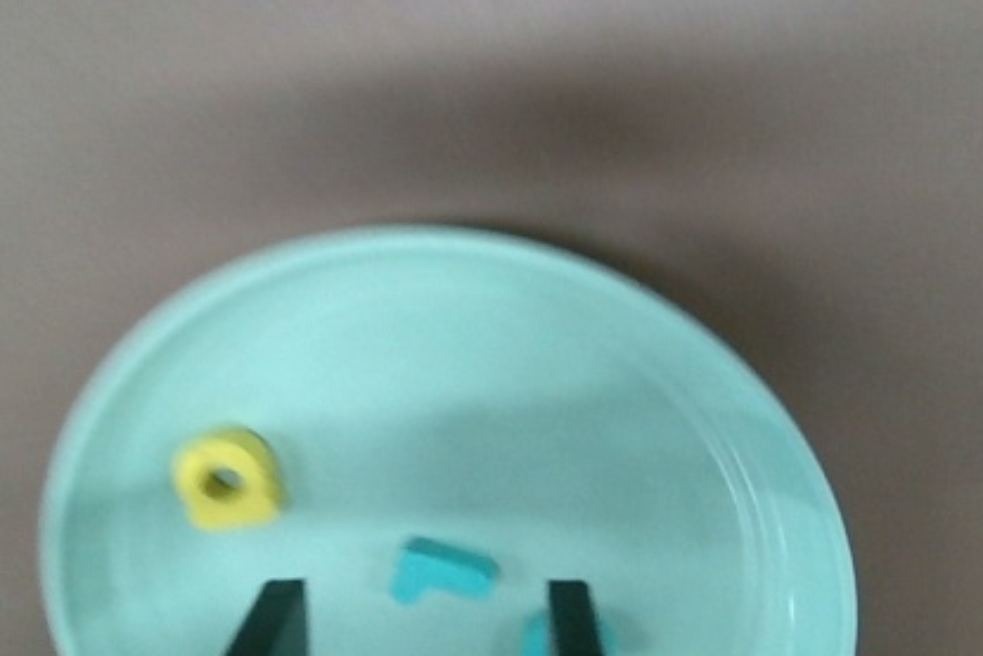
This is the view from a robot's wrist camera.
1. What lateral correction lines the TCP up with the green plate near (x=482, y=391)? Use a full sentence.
The horizontal offset in the image from the tool tip to the green plate near (x=482, y=391) is 1 centimetre right.
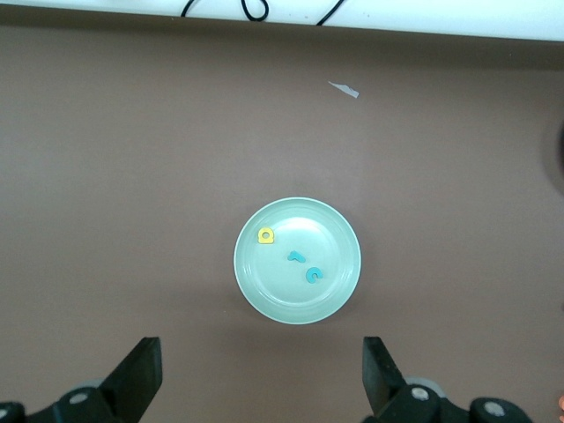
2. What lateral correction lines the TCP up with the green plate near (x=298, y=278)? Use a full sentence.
The horizontal offset in the image from the tool tip to the green plate near (x=298, y=278) is 3 centimetres right.
